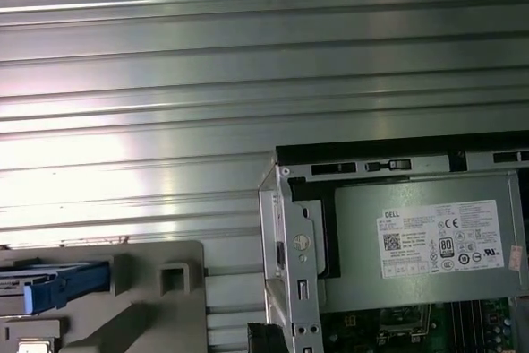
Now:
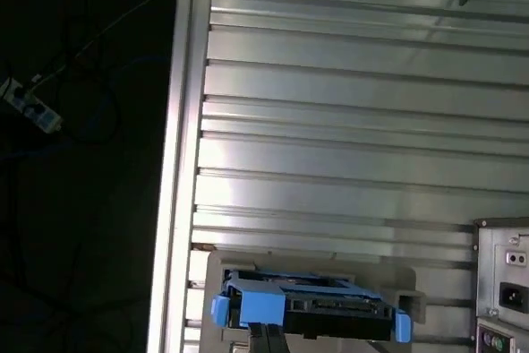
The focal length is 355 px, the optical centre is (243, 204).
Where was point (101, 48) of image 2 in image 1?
hidden
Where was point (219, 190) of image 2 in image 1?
[1, 191]
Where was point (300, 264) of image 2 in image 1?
[86, 253]
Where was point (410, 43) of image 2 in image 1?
[177, 18]
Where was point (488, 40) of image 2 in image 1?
[255, 5]
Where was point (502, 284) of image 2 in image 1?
[275, 244]
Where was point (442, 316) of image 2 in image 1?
[237, 285]
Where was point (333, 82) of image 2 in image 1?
[103, 69]
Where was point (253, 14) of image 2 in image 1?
[17, 12]
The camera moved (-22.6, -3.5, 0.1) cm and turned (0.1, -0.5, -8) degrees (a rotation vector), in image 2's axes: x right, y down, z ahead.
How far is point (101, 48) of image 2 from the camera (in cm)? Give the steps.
In image 1: hidden, so can't triangulate
Estimated depth ≈ 123.4 cm
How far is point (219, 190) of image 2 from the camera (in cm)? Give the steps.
In image 1: (1, 191)
Lens distortion: small
With the camera's turn undone = (1, 191) rotated by (-0.1, 0.5, 8) degrees = (10, 159)
Shift in x = 10 - 219 = -209 px
Pixels from centre = 10 - 243 = -233 px
Depth = (focal length × move right - pixels from centre × move ahead) / shift = (355 × (-22.6) - (-233) × 0.1) / (-209) = (-8023 - (-23.3)) / (-209) = -7999.7 / (-209) = 38.3 cm
